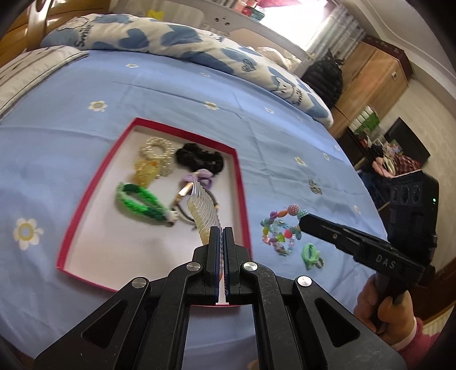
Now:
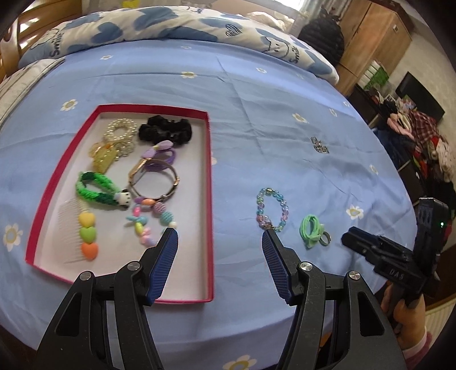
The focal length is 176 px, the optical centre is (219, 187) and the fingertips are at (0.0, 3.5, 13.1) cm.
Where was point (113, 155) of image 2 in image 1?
[156, 172]
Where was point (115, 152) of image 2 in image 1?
[158, 170]
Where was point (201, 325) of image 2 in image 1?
[237, 327]
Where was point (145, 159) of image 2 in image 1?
[190, 183]
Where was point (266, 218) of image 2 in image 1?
[279, 243]
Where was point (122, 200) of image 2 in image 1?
[171, 218]
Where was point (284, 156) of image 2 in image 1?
[289, 195]
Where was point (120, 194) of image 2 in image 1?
[170, 212]
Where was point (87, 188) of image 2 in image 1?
[132, 200]
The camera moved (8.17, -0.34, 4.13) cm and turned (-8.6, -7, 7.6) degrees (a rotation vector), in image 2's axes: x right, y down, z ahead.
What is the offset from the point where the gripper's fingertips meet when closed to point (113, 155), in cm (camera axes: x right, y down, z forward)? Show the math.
Same point in image 1: (156, 172)
Lens distortion: too large to triangulate
Depth ≈ 21.1 cm
Right of the camera ≈ -14.9 cm
Down from the camera ≈ -4.5 cm
From the fingertips = (right, down, depth) - fingertips = (-14.9, -4.5, 21.1) - (0.0, 3.5, 13.1) = (-14.9, -8.0, 8.0) cm
Would the fingertips close on that exact spot? no
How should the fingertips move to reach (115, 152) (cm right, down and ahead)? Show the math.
Same point in image 1: (158, 170)
Lens distortion: too large to triangulate
Depth ≈ 21.4 cm
Right of the camera ≈ -14.7 cm
Down from the camera ≈ -4.9 cm
From the fingertips = (right, down, depth) - fingertips = (-14.7, -4.9, 21.4) - (0.0, 3.5, 13.1) = (-14.7, -8.4, 8.3) cm
Would the fingertips close on that exact spot? no
